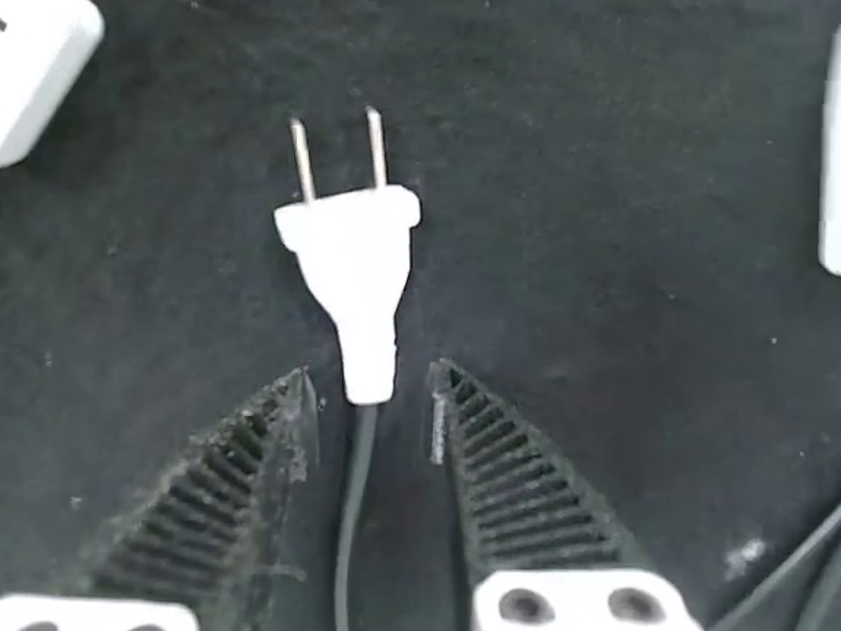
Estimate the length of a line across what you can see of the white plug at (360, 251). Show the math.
Physical size: about 2.1 cm
Edges: (303, 276), (408, 232)
Size in the image = sqrt((408 - 303)^2 + (276 - 232)^2) = 114 px
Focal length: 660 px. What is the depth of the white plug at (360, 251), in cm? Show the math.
Depth = focal length * physical size / size in the image = 660 * 2.1 / 114 = 12.2 cm
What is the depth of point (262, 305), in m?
0.122
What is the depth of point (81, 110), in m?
0.108
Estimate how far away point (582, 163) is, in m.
0.125
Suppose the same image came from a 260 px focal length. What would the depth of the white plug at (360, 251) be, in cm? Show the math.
Depth = focal length * physical size / size in the image = 260 * 2.1 / 114 = 4.8 cm
